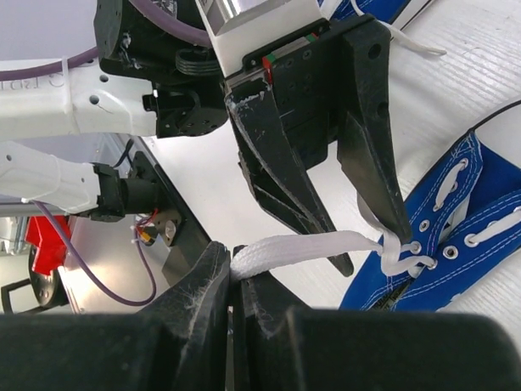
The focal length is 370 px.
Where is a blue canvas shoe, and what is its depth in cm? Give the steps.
Location: (512, 183)
Edges: (439, 158), (508, 255)
Span in pixels = sqrt((508 - 439)^2 + (255 - 158)^2) = 119 px
True span ≈ 8.3 cm
Distance = focal length * true span / span in pixels = 370 * 8.3 / 119 = 25.8 cm
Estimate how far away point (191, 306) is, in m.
0.082
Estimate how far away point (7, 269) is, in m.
2.792
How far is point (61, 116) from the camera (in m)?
0.284
